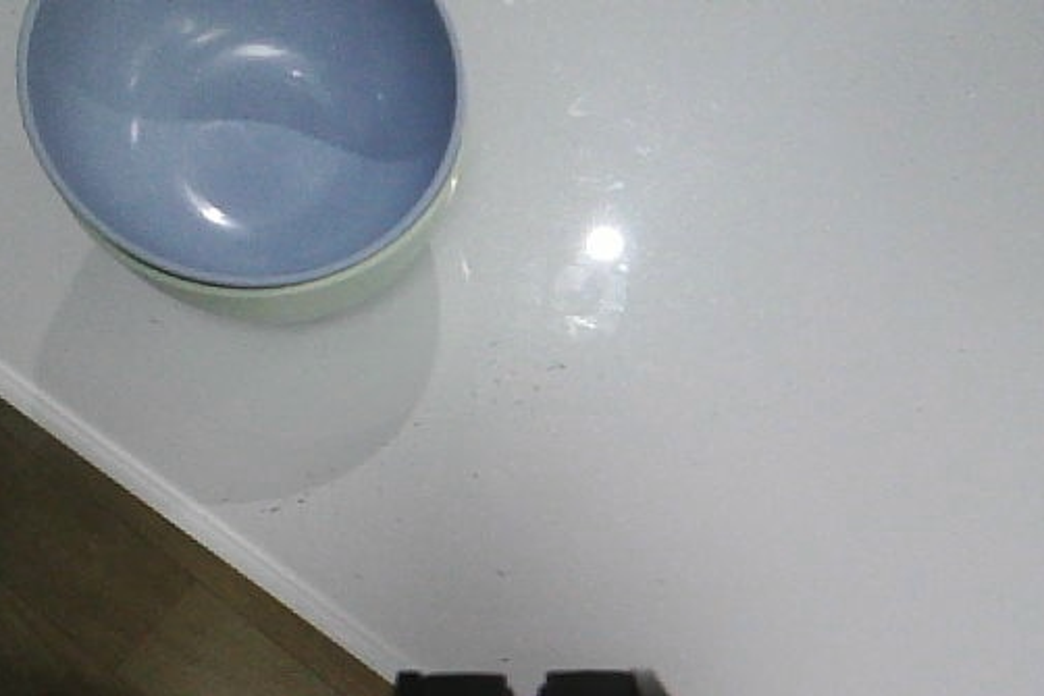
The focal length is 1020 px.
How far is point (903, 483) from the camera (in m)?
0.37
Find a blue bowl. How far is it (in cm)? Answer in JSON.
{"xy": [248, 144], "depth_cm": 38.2}
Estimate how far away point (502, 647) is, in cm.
34.1
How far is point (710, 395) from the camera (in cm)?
37.4
